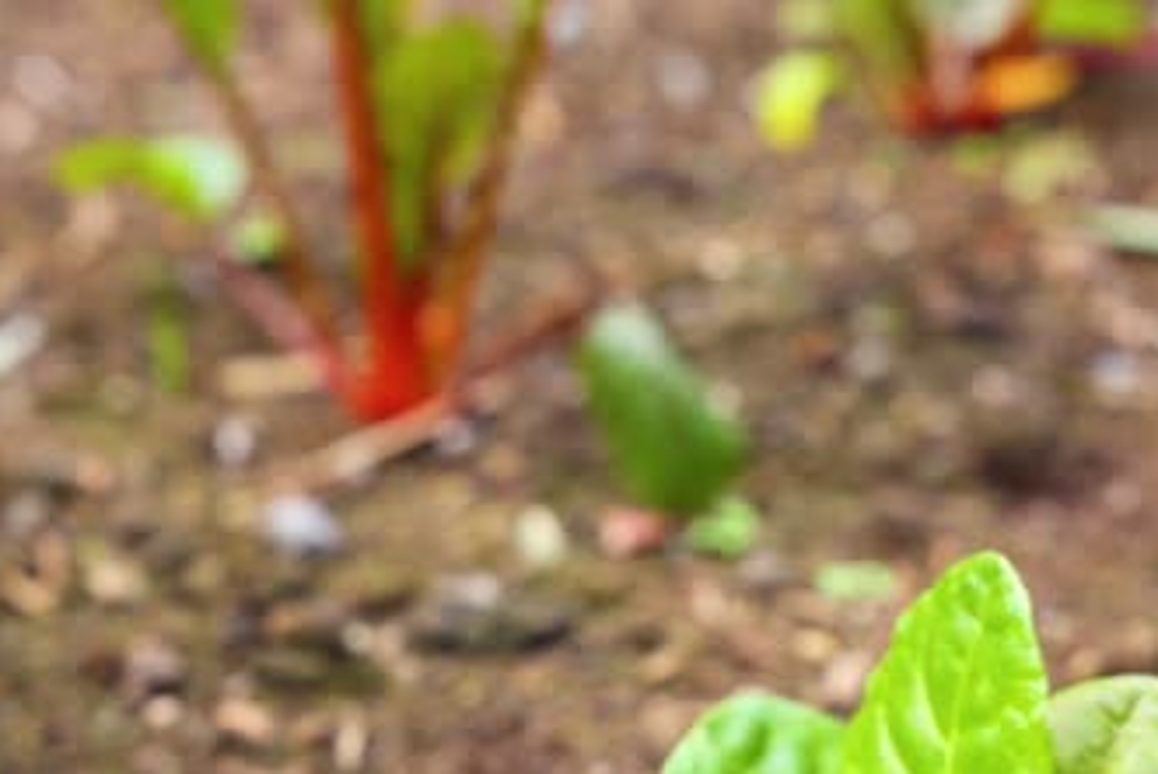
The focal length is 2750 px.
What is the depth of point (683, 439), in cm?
52.5
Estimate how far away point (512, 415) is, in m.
0.590
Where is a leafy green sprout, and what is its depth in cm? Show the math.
Location: (659, 418)
Edges: (599, 313), (736, 544)
Apparent span = √((736 - 599)² + (544 - 313)²) = 269 px
Real span ≈ 5.1 cm
Depth = focal length · real span / apparent span = 2750 · 5.1 / 269 = 52.1 cm
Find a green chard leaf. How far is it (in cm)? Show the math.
Location: (435, 120)
Edges: (407, 264), (460, 19)
Apparent span = √((460 - 407)² + (264 - 19)²) = 251 px
Real span ≈ 5.1 cm
Depth = focal length · real span / apparent span = 2750 · 5.1 / 251 = 55.9 cm
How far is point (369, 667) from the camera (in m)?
0.512
